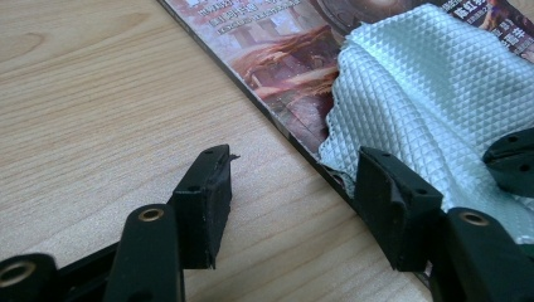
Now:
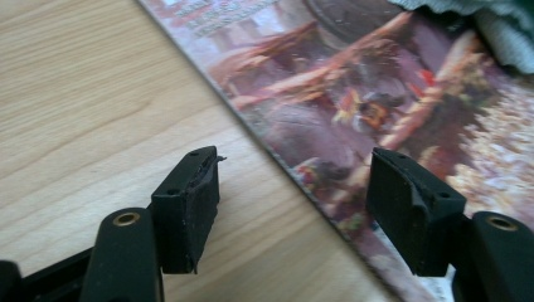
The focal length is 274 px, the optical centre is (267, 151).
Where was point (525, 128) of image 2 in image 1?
out of view
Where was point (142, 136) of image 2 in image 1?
hidden
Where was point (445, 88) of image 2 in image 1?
hidden
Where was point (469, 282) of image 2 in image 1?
on the gripper
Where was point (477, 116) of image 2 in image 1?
out of view
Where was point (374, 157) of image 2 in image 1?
on the gripper
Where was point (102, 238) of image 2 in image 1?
on the gripper
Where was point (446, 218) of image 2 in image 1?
on the gripper
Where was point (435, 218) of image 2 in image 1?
on the gripper
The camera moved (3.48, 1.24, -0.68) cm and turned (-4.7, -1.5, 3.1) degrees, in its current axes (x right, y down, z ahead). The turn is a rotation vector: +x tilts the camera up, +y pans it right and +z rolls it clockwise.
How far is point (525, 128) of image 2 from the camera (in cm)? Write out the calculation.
Same point in image 1: out of view, so can't triangulate
Depth by eye ≈ 12.9 cm
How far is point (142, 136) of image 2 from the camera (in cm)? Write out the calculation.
Same point in image 1: hidden, so can't triangulate
Depth by eye ≈ 11.8 cm
